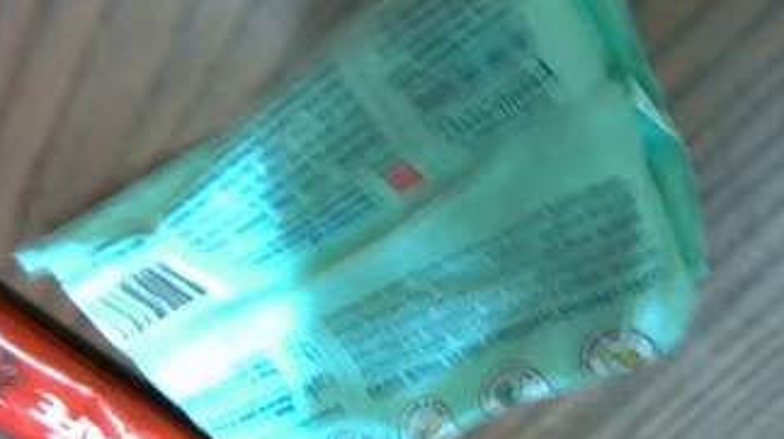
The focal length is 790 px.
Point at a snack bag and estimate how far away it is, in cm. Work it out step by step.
Position in the image: (408, 260)
Edge pixels: (316, 61), (564, 391)
Span in pixels = √((564 − 316)² + (391 − 61)²) = 413 px
Real span ≈ 6.7 cm
Depth = focal length × real span ÷ span in pixels = 790 × 6.7 ÷ 413 = 12.8 cm
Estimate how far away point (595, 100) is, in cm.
11.6
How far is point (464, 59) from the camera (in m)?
0.119
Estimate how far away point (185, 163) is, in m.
0.150
